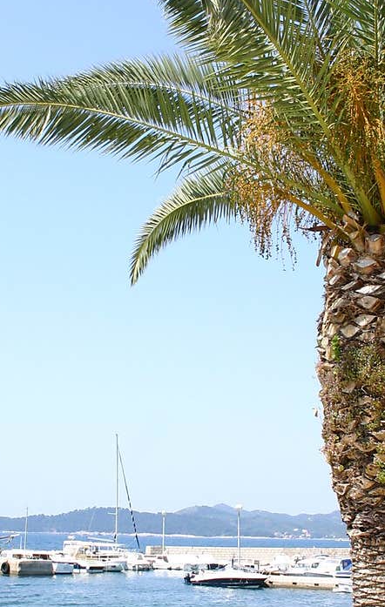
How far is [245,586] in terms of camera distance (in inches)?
2297

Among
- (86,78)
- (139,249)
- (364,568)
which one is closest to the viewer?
(364,568)

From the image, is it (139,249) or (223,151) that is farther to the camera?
(139,249)

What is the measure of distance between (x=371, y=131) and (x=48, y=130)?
317 cm

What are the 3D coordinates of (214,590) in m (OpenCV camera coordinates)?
(1.49, 19.26, 59.86)

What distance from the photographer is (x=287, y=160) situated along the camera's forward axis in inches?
301

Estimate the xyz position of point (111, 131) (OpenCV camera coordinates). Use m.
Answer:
(-0.74, -1.58, 8.40)

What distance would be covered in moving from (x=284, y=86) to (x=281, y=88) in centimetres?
2

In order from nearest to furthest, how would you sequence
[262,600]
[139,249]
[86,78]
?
[86,78], [139,249], [262,600]

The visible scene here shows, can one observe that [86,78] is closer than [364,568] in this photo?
No

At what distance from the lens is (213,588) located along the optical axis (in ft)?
203

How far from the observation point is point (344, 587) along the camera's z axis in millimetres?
53864

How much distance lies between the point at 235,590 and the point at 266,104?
54.4 m

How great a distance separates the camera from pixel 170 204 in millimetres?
9935

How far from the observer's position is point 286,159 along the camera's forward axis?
763cm

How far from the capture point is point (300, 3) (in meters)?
7.76

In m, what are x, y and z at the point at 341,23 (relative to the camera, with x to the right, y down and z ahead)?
(1.24, -2.34, 7.70)

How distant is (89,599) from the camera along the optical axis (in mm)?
52709

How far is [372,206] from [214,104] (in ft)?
6.07

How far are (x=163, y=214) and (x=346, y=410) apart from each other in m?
3.72

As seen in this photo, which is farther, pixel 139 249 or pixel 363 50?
pixel 139 249

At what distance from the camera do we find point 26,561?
7550 cm

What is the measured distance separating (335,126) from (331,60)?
62 centimetres
